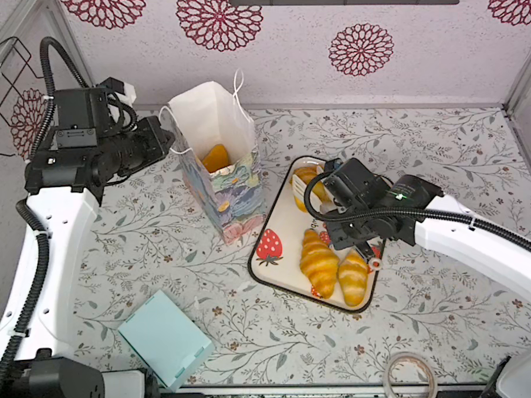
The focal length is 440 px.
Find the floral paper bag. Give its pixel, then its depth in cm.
(211, 126), 101.7 cm
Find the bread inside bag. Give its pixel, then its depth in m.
(218, 156), 1.042 m
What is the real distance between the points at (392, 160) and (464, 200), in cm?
19.6
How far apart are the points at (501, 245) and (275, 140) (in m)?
0.744
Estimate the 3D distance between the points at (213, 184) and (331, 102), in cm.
59.2
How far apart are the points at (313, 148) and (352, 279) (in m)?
0.386
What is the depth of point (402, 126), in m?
1.202
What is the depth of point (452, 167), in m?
1.113
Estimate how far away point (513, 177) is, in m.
1.094
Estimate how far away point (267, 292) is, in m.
0.903
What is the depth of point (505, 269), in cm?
48.4
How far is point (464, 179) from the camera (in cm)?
108.6
